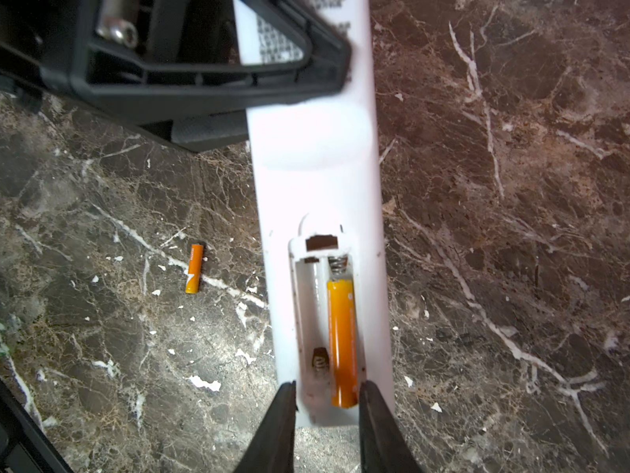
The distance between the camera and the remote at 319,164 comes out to 10 cm.
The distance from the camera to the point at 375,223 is 10 cm.
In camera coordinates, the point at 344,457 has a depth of 21 cm.
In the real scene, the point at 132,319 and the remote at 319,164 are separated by 26 cm, point to point.
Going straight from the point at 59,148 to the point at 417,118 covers 39 cm.
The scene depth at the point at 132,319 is 26 cm.
